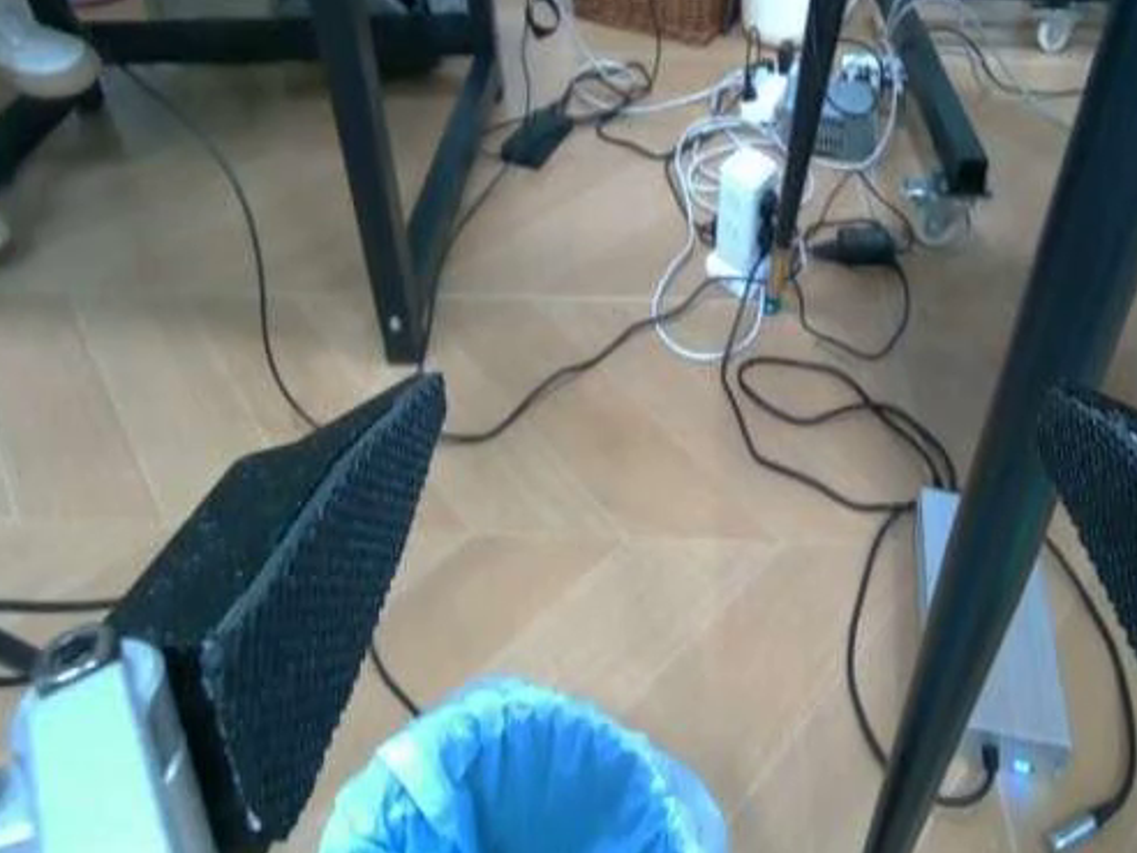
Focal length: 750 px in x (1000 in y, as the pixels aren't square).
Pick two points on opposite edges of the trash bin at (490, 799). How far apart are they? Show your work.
Real size ~ 22.9 cm
Opposite edges: (329, 822), (688, 772)
Size in the image = sqrt((688 - 329)**2 + (822 - 772)**2) = 362 px
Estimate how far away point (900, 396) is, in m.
1.090
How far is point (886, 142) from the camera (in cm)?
153.8
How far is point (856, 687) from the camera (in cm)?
80.9
